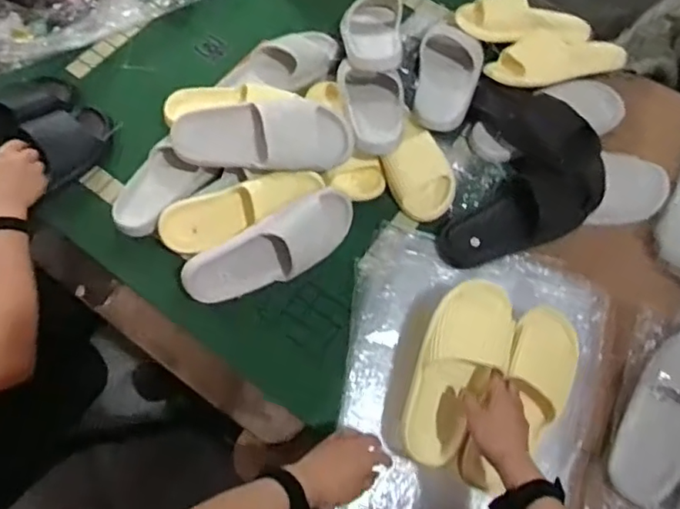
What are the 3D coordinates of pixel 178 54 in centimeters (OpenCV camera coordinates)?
(-29.0, -35.9, 104.2)

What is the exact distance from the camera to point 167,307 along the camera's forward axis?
895 millimetres

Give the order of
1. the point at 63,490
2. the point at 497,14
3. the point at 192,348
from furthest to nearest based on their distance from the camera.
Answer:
the point at 63,490 > the point at 497,14 > the point at 192,348

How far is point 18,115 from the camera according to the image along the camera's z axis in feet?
2.952

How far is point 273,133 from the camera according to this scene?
0.830 m

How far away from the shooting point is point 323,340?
0.831m

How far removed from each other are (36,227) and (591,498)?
2.926ft

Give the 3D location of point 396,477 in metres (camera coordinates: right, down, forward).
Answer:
(0.075, 0.293, 0.755)

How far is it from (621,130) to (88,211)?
90.1cm

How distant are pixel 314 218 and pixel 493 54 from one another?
450mm

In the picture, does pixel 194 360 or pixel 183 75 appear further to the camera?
pixel 183 75

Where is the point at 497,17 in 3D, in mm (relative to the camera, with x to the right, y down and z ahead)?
(262, -396, 951)

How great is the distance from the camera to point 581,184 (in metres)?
0.871

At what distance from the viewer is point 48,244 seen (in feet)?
3.018

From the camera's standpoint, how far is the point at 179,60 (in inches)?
40.95

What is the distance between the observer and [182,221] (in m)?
0.852

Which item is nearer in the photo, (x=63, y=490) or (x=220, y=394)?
(x=220, y=394)

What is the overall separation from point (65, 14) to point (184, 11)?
0.212 m

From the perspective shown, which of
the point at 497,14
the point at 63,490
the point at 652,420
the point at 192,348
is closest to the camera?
the point at 652,420

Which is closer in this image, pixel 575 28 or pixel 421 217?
pixel 421 217

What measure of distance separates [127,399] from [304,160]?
870mm

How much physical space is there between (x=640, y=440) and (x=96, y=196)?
34.50 inches

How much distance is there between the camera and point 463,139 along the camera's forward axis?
0.941 metres
